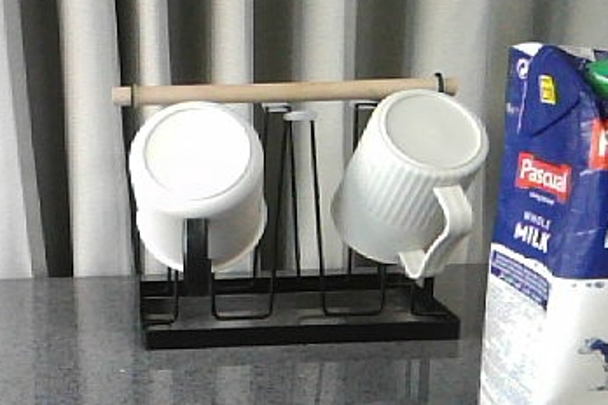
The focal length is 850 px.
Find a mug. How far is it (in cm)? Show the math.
Location: (399, 205)
Endpoints: (379, 260), (454, 99)
Size in the image = √((454 − 379)² + (260 − 99)²) = 178 px
Actual size ≈ 11.6 cm
Depth = focal length × actual size / size in the image = 850 × 11.6 / 178 = 55.4 cm
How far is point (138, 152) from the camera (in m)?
0.542
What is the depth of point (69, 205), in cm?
77.4
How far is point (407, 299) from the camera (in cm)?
66.4
